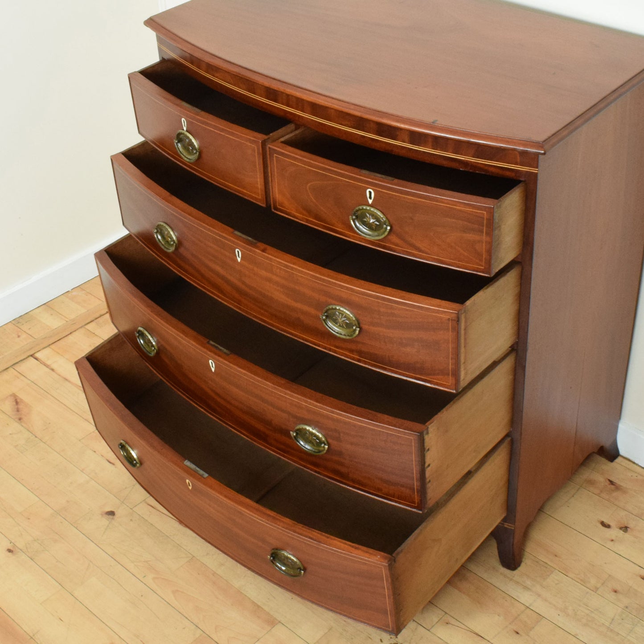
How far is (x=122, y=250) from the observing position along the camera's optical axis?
1.48m

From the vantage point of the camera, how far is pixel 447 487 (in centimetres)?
115

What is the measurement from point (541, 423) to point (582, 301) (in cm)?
19

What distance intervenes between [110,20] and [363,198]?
1.17 metres

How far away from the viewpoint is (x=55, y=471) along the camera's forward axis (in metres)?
1.65

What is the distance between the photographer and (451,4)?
1.32 meters

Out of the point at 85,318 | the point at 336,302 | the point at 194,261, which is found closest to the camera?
the point at 336,302

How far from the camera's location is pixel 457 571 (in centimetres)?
143

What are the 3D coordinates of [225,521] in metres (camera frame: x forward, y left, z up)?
(1.27, 0.14, -0.29)

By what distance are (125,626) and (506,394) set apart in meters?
0.70

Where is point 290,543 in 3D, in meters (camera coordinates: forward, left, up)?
(1.18, 0.04, -0.29)

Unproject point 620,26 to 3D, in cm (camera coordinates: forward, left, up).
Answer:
(125, -42, 42)

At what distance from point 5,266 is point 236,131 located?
106cm

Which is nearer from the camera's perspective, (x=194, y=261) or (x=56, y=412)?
(x=194, y=261)

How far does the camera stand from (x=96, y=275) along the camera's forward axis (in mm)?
2180

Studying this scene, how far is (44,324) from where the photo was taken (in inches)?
79.9

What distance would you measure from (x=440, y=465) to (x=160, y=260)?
24.3 inches

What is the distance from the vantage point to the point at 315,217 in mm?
1105

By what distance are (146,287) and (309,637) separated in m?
0.64

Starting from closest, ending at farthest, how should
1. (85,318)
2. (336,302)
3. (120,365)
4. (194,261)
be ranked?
(336,302), (194,261), (120,365), (85,318)

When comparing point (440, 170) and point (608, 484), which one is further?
point (608, 484)

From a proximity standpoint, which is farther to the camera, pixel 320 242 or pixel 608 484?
pixel 608 484

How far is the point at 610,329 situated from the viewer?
4.49 ft
